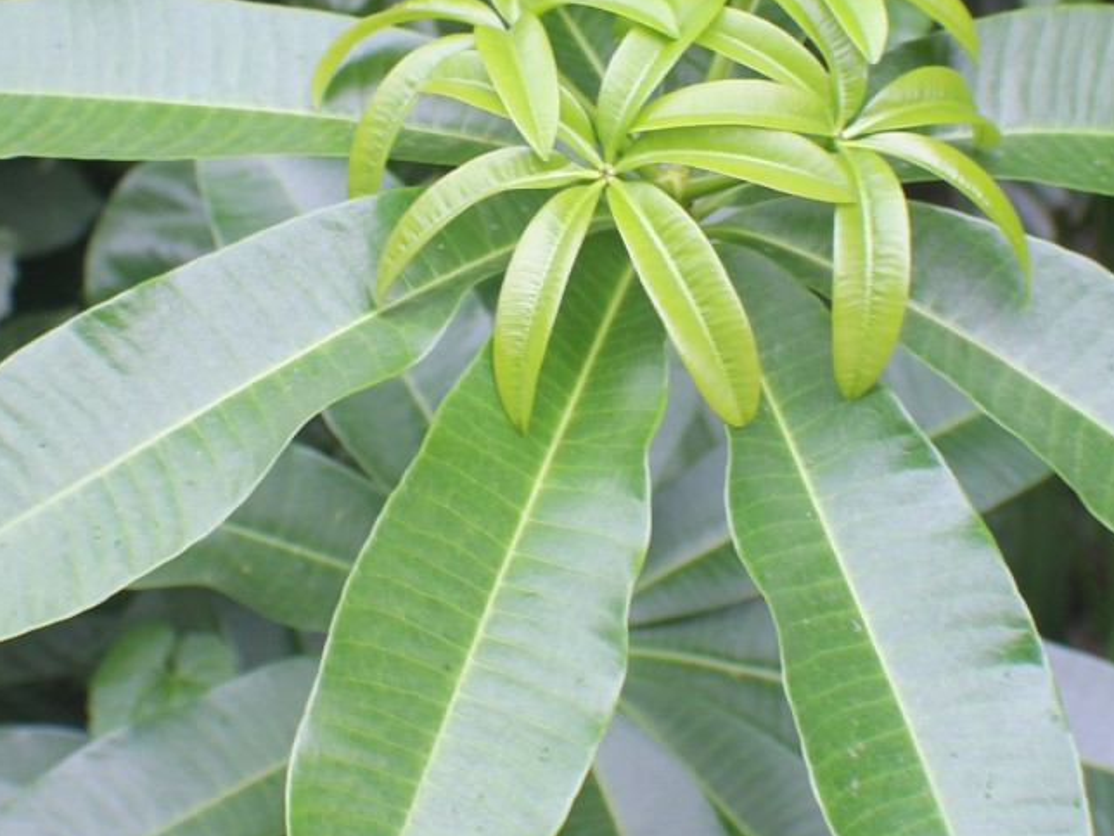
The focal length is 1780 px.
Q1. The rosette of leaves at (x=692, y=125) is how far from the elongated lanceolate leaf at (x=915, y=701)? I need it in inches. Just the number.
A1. 4.4

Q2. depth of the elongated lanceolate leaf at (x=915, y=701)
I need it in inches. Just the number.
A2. 12.2

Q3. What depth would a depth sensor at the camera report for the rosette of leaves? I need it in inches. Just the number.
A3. 13.1

